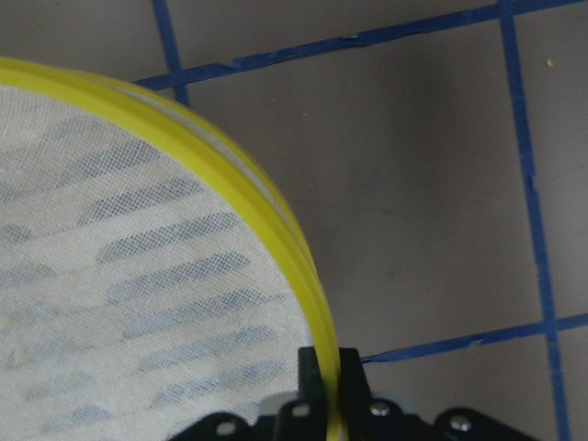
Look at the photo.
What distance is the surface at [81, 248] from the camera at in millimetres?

153 mm.

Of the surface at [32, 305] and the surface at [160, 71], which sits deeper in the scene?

The surface at [160, 71].

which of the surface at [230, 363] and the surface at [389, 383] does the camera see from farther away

The surface at [389, 383].

